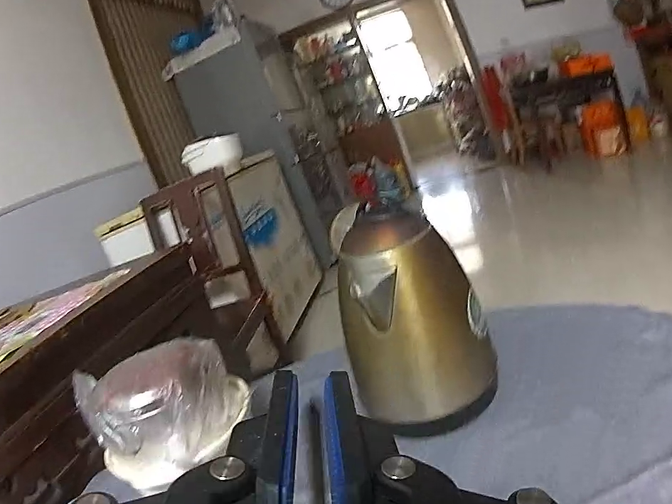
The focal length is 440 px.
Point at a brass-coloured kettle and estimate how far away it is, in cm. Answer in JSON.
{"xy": [422, 354], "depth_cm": 36.2}
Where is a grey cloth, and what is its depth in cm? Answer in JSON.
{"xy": [615, 411], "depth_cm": 30.4}
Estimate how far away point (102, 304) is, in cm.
63.0
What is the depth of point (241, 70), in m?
2.575
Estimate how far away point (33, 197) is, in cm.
158.4
